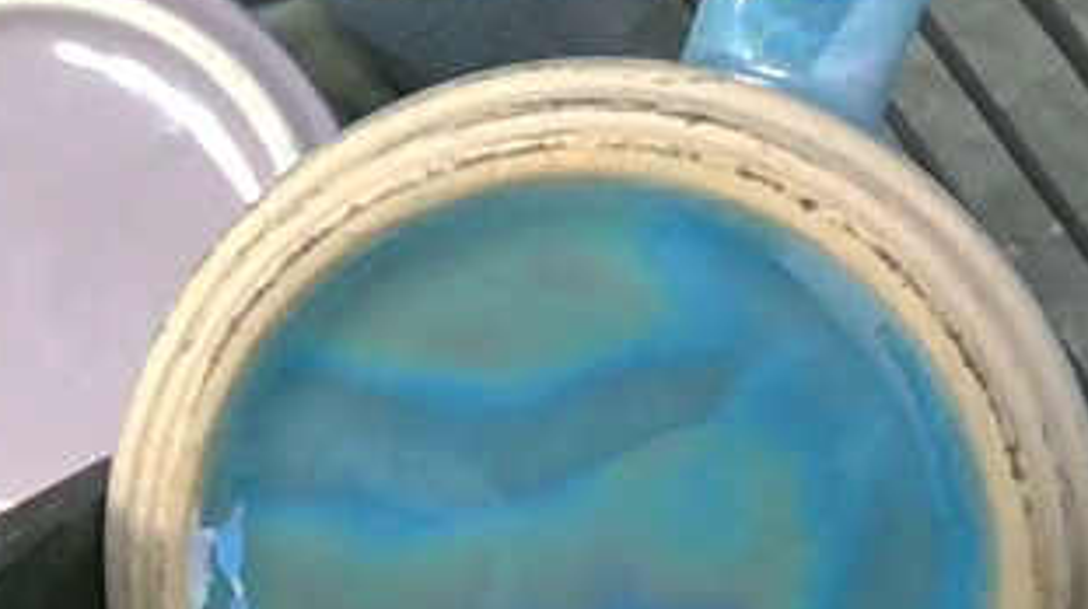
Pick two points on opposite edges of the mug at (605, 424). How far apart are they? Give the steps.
Physical span ~ 7.7 cm
Opposite edges: (109, 515), (1058, 342)
Apparent span = sqrt((1058 - 109)**2 + (515 - 342)**2) = 965 px
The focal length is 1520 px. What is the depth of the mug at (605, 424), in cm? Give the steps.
Depth = focal length * physical span / apparent span = 1520 * 7.7 / 965 = 12.1 cm
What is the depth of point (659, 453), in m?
0.123
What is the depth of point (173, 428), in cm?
12.1
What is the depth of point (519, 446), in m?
0.123
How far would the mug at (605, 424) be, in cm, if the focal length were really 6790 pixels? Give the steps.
Depth = focal length * physical span / apparent span = 6790 * 7.7 / 965 = 54.2 cm
